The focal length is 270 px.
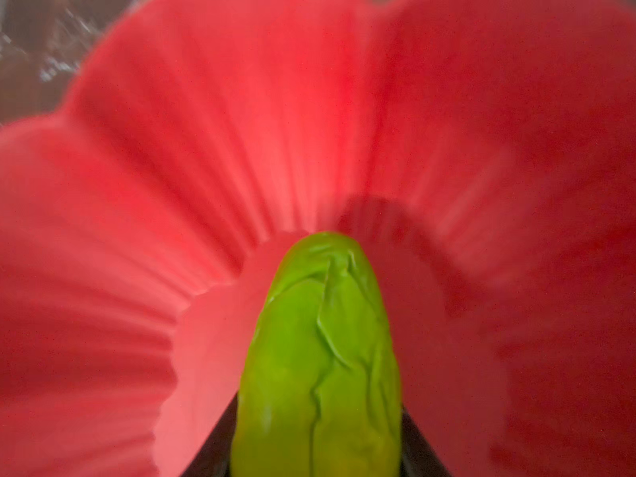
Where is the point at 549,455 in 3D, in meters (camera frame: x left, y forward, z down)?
(-0.077, 0.091, 0.067)

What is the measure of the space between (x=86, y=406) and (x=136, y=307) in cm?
3.5

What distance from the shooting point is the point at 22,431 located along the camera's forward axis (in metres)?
0.083

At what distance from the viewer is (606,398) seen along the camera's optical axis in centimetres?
8.4

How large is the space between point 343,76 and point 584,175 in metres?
0.069

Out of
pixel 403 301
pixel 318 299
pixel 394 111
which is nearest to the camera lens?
pixel 318 299

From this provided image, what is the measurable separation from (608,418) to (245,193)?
13.5 centimetres

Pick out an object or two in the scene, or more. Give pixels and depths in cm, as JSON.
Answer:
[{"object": "fruit bowl", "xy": [105, 207], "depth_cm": 8.7}]

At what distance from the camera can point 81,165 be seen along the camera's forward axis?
79mm

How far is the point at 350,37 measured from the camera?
73mm

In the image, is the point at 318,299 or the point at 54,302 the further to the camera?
the point at 54,302

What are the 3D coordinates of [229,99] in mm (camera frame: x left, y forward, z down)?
(28, 83, -40)

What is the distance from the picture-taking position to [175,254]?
0.103 meters

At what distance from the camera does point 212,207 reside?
0.330ft

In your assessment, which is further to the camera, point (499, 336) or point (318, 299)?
point (499, 336)

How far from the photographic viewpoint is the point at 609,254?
7.5 cm

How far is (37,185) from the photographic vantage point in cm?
7.7

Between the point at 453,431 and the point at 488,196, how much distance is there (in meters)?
0.080
